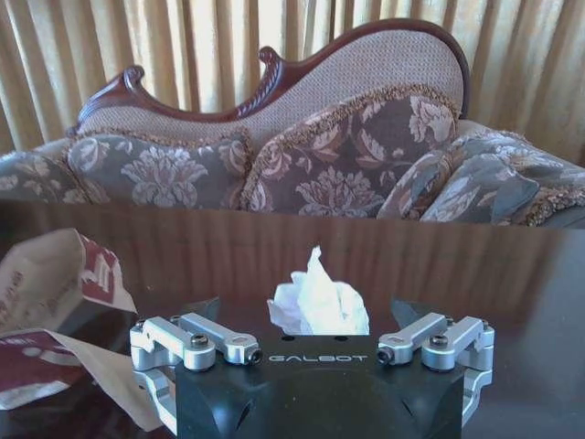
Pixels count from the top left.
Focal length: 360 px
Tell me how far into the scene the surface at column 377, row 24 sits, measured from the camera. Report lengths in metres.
1.366 metres

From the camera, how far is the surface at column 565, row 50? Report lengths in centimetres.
182.2 centimetres

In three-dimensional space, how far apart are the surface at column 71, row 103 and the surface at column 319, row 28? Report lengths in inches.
59.0 inches

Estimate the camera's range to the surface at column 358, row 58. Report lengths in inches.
53.7 inches

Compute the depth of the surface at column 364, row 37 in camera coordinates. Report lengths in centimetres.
136.3 centimetres

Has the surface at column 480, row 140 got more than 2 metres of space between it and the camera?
no

